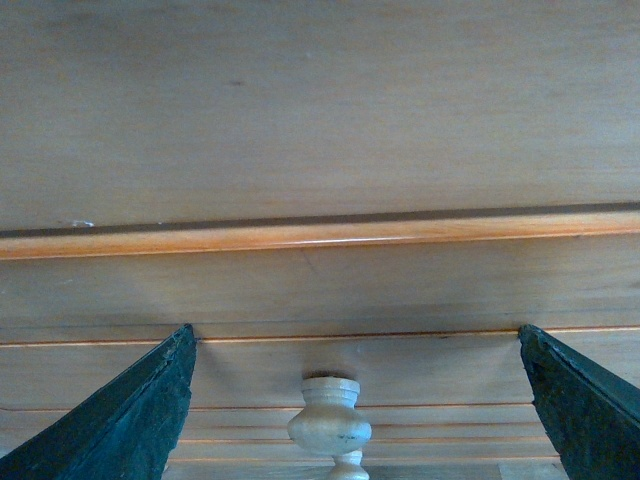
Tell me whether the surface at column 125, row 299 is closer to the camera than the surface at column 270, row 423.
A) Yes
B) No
A
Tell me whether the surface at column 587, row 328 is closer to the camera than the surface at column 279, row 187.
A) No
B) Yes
A
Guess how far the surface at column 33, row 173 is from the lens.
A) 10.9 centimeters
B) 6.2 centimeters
B
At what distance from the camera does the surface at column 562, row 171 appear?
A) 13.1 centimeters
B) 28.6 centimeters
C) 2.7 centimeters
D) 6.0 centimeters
D
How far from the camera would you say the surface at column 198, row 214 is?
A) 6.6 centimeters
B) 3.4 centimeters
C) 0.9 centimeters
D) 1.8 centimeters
A
